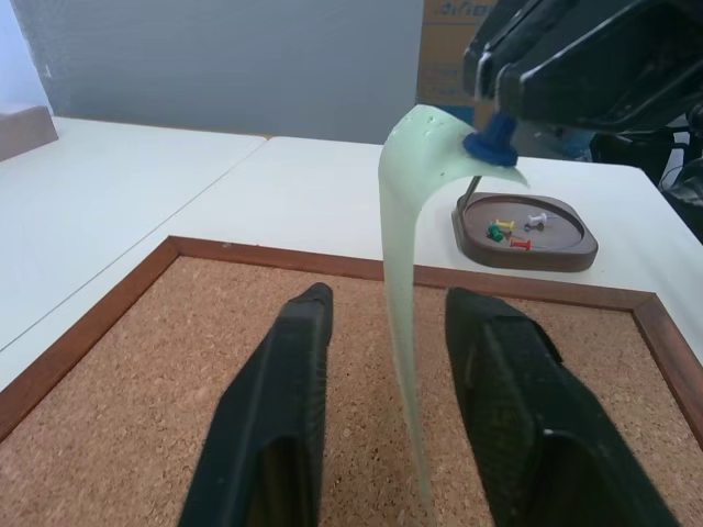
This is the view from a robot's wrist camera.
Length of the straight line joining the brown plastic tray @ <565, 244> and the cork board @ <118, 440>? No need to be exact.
approx. 28cm
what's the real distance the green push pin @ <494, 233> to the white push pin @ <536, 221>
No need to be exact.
approx. 4cm
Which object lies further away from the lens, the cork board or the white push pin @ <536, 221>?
the white push pin
